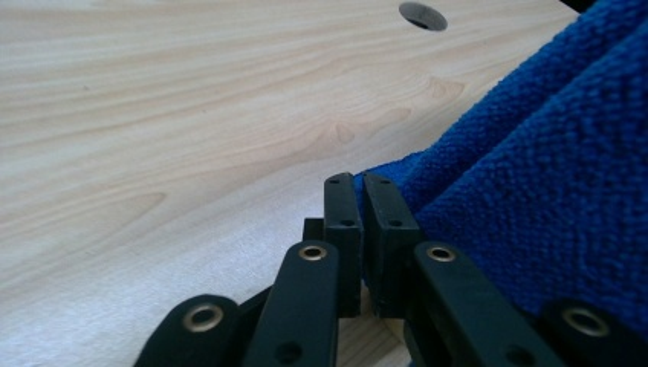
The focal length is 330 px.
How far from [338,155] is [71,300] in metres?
0.138

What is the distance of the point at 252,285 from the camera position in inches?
5.51

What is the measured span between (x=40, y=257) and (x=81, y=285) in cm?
2.0

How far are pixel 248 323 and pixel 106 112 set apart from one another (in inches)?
6.40

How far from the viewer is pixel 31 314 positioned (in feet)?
0.385

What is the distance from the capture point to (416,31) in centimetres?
29.8

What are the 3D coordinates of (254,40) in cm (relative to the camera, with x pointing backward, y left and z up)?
(-23.7, 5.0, 10.3)

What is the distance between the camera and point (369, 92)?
9.15 inches

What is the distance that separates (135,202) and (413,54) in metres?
0.234

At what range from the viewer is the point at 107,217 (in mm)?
142

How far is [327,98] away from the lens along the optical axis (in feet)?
0.719

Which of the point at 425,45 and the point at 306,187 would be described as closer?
the point at 306,187

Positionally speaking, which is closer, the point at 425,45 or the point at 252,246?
the point at 252,246

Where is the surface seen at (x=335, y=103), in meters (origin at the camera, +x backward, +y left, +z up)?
(-0.218, -0.007, 0.053)

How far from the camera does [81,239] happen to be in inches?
5.32

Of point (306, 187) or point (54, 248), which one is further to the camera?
point (306, 187)

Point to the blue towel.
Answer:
(535, 190)

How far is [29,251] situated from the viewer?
12.8 cm
